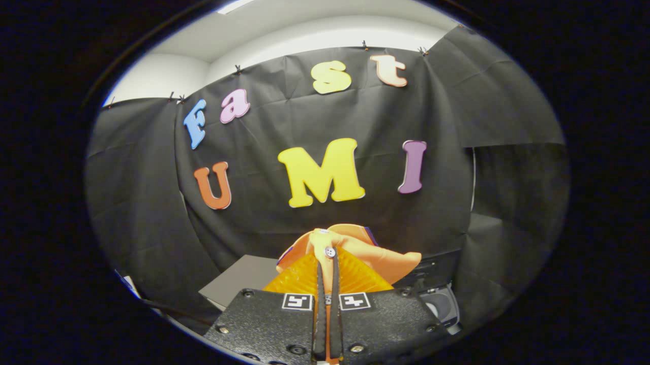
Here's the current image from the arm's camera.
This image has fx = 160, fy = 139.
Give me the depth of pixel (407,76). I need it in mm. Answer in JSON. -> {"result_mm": 568}
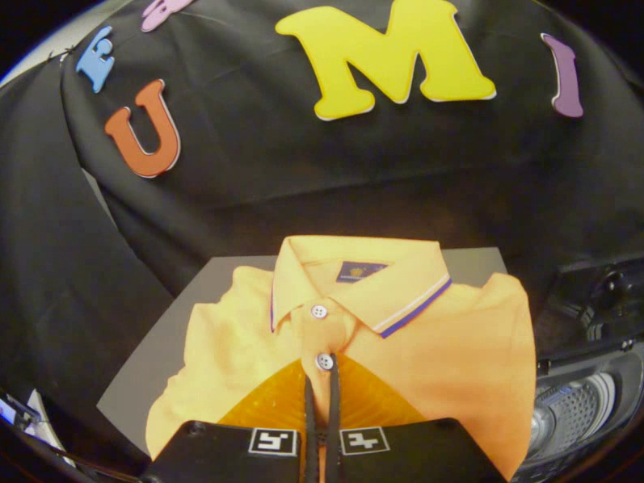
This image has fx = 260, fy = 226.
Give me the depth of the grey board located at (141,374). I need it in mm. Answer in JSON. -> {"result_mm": 191}
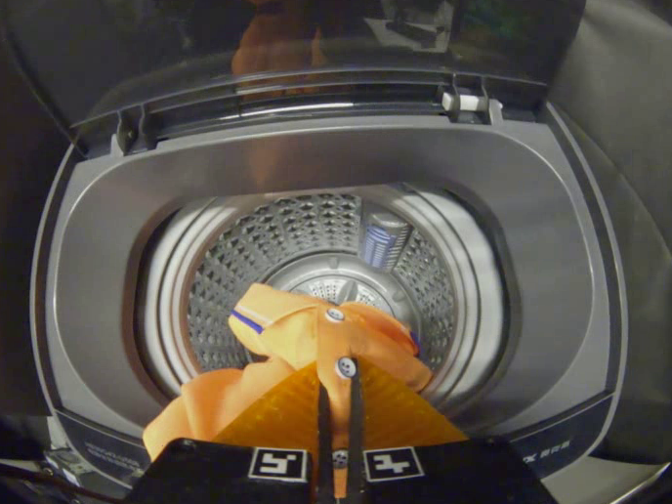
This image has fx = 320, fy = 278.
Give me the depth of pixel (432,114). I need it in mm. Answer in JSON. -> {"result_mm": 184}
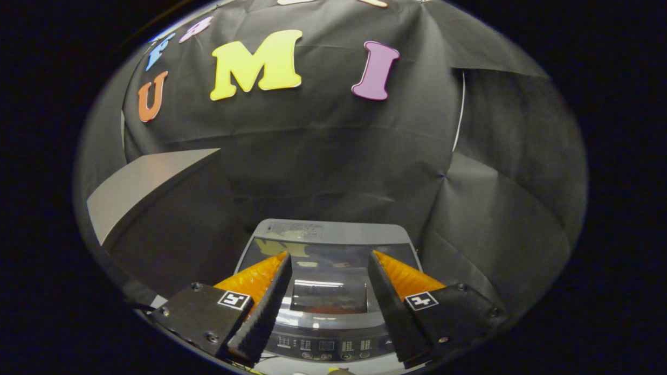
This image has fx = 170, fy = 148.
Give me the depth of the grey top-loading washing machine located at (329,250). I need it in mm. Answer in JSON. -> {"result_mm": 328}
